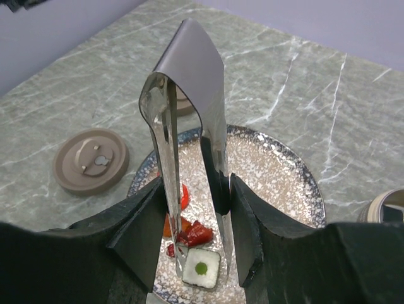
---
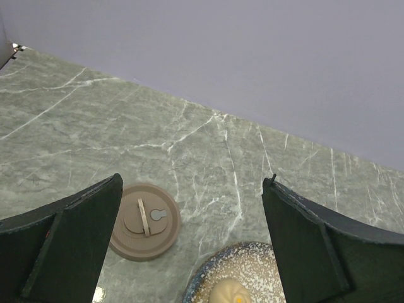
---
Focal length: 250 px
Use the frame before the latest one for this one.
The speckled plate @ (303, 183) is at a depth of 0.362 m.
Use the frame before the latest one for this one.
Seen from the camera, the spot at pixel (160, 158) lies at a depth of 0.108 m.
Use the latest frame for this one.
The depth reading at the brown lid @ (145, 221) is 0.360 m.
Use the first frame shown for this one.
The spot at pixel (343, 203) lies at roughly 0.360 m from the camera.
